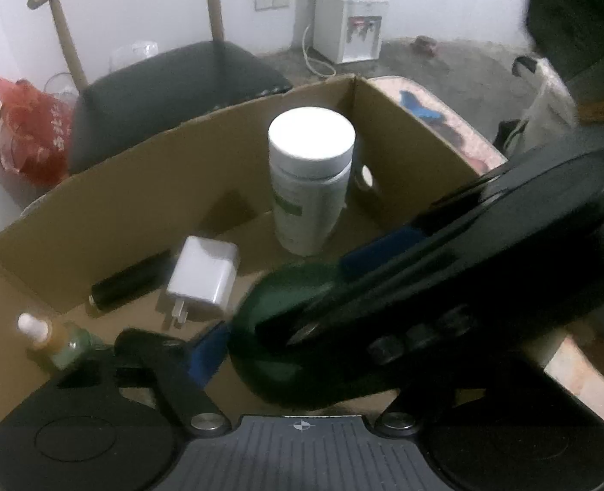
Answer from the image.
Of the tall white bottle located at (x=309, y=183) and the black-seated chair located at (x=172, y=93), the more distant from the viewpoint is the black-seated chair.
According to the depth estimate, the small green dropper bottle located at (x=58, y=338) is 14.1 centimetres from the camera.
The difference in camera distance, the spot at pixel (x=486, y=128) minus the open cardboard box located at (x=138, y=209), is 96.6 centimetres.
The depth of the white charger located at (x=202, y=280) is 21.4 centimetres.
